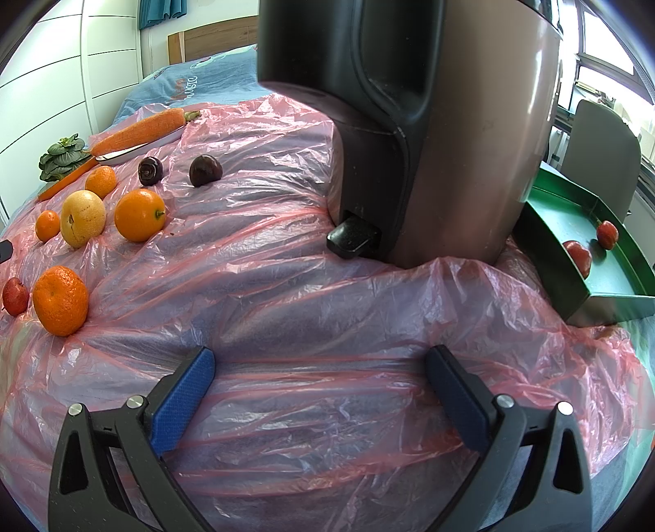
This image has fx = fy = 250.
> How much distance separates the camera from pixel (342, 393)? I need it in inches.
3.2
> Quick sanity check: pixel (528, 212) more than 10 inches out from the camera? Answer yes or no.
No
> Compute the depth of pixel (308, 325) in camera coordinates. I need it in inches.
3.8
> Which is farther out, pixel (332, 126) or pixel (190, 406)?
pixel (332, 126)
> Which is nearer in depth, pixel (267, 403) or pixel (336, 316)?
pixel (267, 403)
